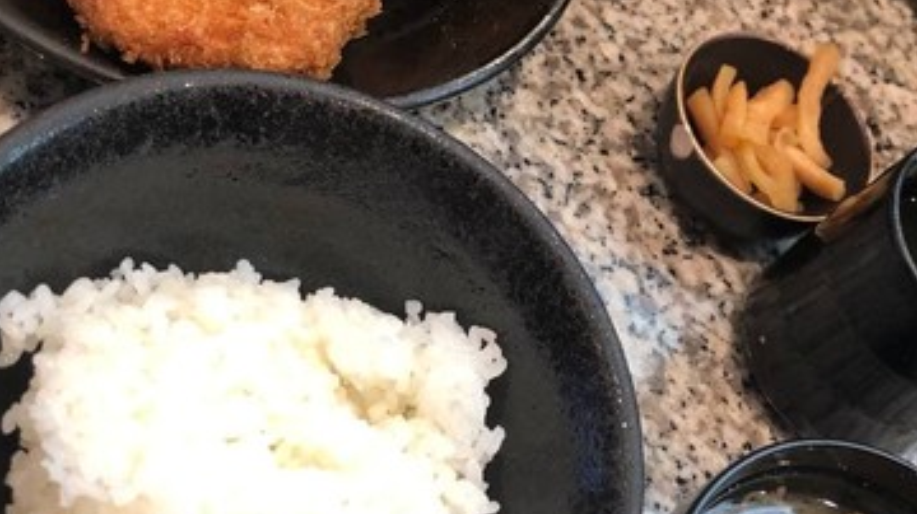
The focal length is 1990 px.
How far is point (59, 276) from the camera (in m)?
0.465
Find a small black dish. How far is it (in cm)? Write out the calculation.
Pixel: (709, 176)
Edge pixels: (678, 72), (829, 209)
Apparent span = √((829 - 678)² + (209 - 72)²) = 204 px
Actual span ≈ 5.9 cm
Distance from the camera = focal length × actual span / apparent span = 1990 × 5.9 / 204 = 57.6 cm
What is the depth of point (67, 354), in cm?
44.8
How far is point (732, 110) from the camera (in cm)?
57.3
